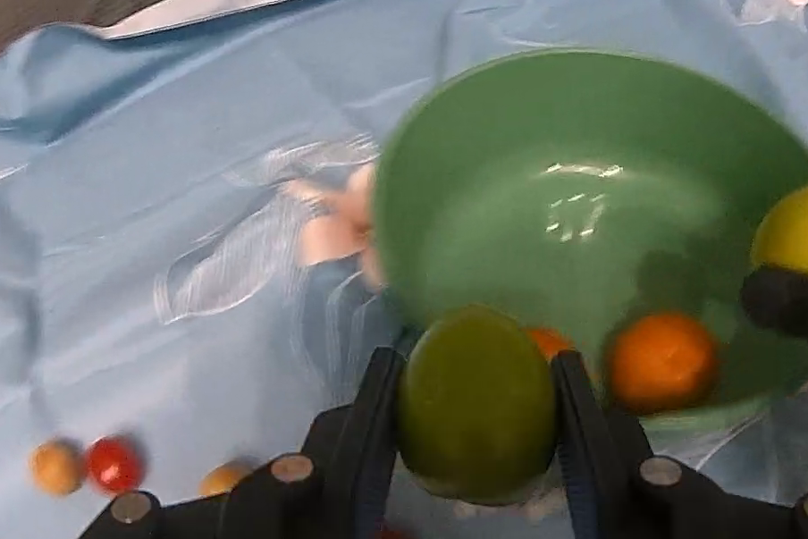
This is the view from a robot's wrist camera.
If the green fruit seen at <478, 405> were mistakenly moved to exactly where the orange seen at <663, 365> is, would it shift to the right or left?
right

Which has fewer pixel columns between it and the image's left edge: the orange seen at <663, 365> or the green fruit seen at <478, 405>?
the green fruit

